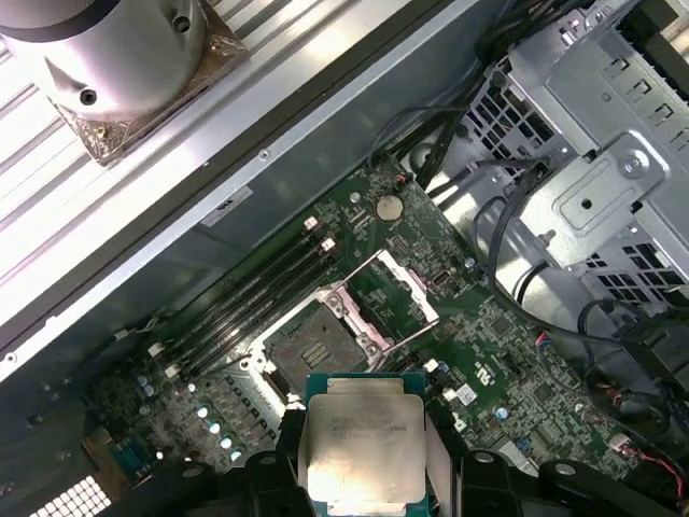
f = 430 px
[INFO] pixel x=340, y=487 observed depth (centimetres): 15.3
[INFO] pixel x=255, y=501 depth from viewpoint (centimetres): 9.4
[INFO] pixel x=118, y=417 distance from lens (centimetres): 32.0
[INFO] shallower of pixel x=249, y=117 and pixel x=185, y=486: pixel x=185, y=486
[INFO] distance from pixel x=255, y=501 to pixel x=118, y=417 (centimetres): 27.9
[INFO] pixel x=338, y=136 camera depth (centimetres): 23.3
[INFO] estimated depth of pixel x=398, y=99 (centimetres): 25.8
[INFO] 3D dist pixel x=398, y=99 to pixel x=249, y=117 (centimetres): 15.6
